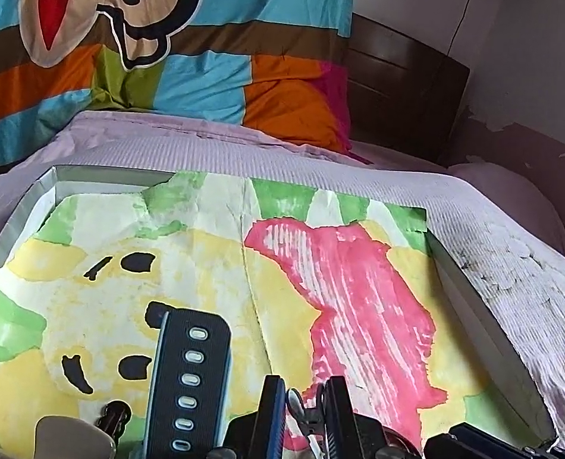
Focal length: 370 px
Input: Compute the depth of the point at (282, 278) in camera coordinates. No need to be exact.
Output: Roughly 10 inches from the viewpoint.
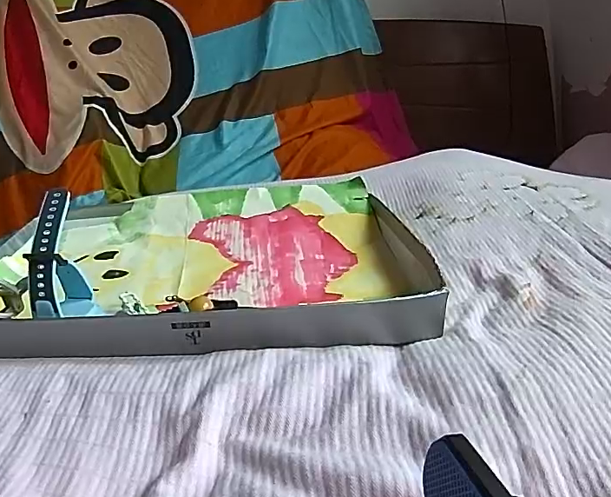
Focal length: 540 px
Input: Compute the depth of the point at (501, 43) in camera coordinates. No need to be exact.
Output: Roughly 66 inches from the viewpoint.
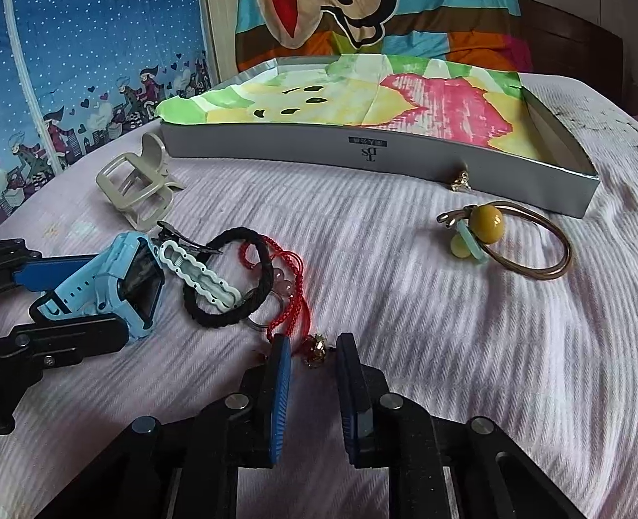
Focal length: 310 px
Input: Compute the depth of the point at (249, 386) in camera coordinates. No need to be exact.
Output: Roughly 3 inches from the viewpoint.
